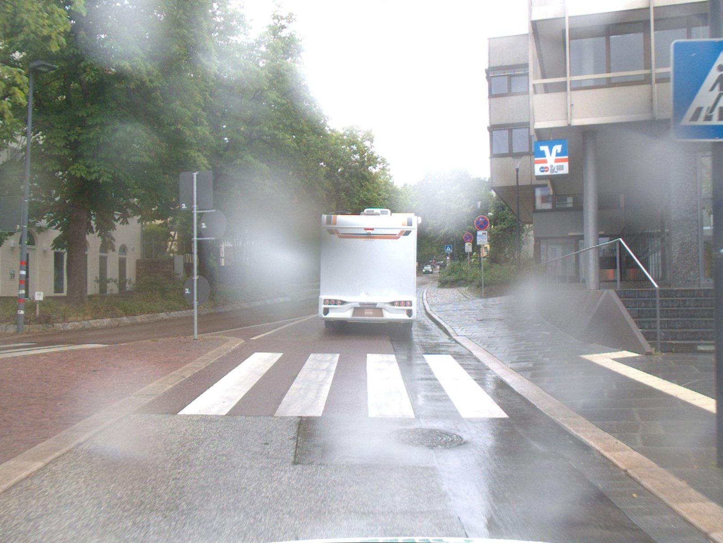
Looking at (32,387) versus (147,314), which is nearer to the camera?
(32,387)

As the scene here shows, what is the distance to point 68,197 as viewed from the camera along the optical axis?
2171cm

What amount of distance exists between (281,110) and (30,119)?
1297 cm

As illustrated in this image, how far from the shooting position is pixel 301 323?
19.3 m

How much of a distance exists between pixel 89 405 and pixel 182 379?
5.75 feet

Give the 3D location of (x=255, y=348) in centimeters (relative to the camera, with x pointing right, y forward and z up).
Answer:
(-202, 1401, -140)

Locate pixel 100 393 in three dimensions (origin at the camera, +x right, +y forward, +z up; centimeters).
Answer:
(-315, 889, -140)

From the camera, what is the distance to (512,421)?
24.0ft

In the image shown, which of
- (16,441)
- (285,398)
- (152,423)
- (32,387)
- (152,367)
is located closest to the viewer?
(16,441)

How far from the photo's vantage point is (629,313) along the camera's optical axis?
1253cm

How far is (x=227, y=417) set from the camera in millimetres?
7503

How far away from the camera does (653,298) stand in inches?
497

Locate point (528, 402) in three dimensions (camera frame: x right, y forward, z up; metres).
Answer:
(1.92, 8.37, -1.44)

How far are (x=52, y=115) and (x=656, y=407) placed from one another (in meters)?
19.1

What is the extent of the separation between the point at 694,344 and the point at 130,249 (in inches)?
1215

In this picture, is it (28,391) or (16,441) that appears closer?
(16,441)

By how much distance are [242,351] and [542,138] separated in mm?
15426

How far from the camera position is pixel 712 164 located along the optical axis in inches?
702

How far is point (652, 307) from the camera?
12.6 m

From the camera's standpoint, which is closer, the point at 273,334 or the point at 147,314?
the point at 273,334

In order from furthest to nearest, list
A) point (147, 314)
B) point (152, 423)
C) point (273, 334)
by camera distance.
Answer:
point (147, 314) → point (273, 334) → point (152, 423)

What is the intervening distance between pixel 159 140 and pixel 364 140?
36847 millimetres

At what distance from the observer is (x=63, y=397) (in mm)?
8574
